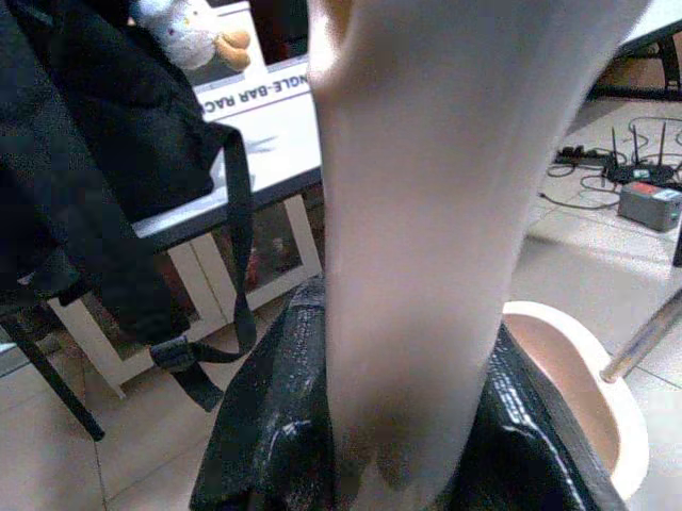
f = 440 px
What's the camera's distance to point x=557, y=345?
Options: 46.0 centimetres | 15.7 centimetres | 26.9 centimetres | 78.7 centimetres
Answer: 46.0 centimetres
What distance separates point x=33, y=260 from the camera?
Options: 40.8 centimetres | 13.9 centimetres | 28.5 centimetres | 19.9 centimetres
Answer: 28.5 centimetres
Any idea how far point x=213, y=188 is from point x=33, y=260?
Options: 30.7 centimetres | 16.5 centimetres | 57.3 centimetres
Answer: 16.5 centimetres
From the camera's point of view, which is nearer: point x=630, y=25 or point x=213, y=188?
Options: point x=630, y=25 | point x=213, y=188
Answer: point x=630, y=25
Is it point x=518, y=21 or point x=103, y=86 that's farther from the camera?
Options: point x=103, y=86 | point x=518, y=21
Answer: point x=103, y=86
Please tell me the depth of point x=177, y=371 as seen from the camera.
Options: 57.0 centimetres | 34.6 centimetres
Answer: 34.6 centimetres
